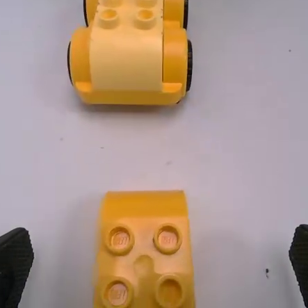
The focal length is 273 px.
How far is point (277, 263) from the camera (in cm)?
10.9
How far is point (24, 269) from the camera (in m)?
0.090
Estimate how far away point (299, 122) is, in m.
0.145
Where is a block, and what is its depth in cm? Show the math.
Position in the image: (144, 259)
Edge pixels: (97, 249), (191, 249)
Span in the image = 191 - 97 = 94 px
Real span ≈ 3.1 cm
Depth = focal length · real span / span in the image = 273 · 3.1 / 94 = 9.0 cm
